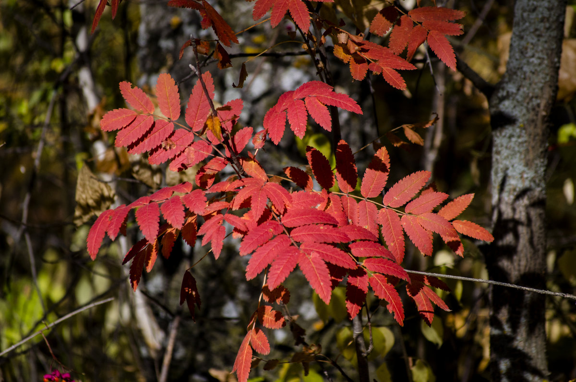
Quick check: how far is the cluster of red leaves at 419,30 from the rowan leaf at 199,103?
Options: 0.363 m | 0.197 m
0.197 m
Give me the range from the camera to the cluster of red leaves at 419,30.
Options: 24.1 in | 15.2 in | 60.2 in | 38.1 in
15.2 in
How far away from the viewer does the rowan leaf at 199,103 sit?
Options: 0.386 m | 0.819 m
0.386 m
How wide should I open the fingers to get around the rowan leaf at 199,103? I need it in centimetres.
1.9 cm
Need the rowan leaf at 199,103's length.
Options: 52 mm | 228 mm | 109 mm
52 mm
